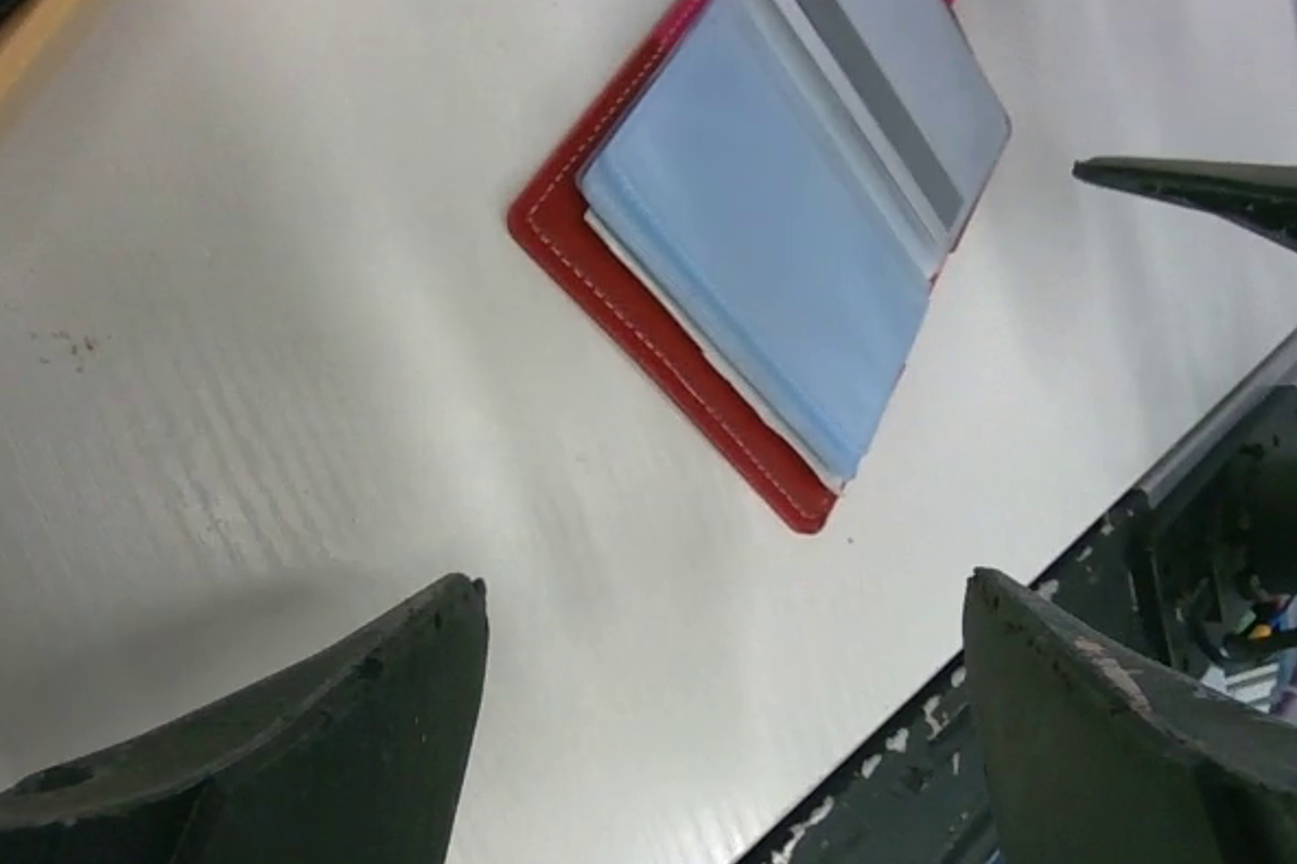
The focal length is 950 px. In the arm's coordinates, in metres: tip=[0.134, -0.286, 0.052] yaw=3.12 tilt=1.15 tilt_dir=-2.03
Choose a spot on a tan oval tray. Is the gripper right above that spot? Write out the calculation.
Tan oval tray: at (33, 36)
Going straight down, the gripper lands at: (560, 590)
Offset right in the picture ~ -0.091 m
Offset up in the picture ~ 0.060 m
Picture right, in the arm's axes = (cos(yaw), sin(yaw)) = (cos(3.12), sin(3.12)) = (-1.000, 0.022)
Picture up, in the arm's axes = (-sin(yaw), cos(yaw)) = (-0.022, -1.000)
Move = offset right * picture right + offset up * picture up = -0.091 * (-1.000, 0.022) + 0.060 * (-0.022, -1.000) = (0.090, -0.062) m
Goal = tip + move = (0.134, -0.286) + (0.090, -0.062) = (0.224, -0.348) m
Distance to move = sqrt(0.090**2 + (-0.062)**2) = 0.109 m
Lined up (within 0.02 m)? 0.109 >= 0.02, so no
